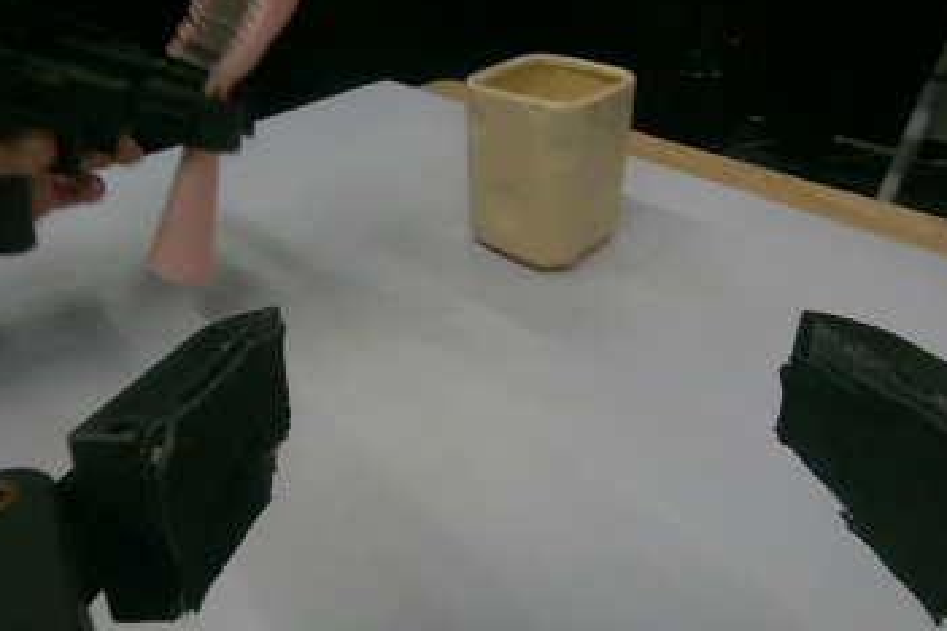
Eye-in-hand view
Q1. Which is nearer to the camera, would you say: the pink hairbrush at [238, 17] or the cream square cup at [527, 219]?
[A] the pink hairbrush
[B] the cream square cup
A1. [A]

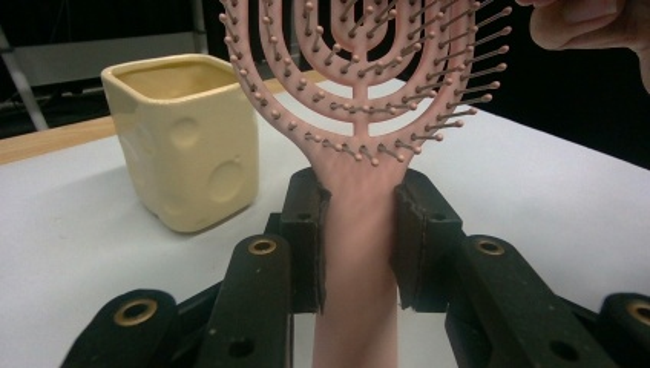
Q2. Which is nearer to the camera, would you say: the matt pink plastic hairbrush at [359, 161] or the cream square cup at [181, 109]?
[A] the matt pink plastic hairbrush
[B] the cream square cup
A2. [A]

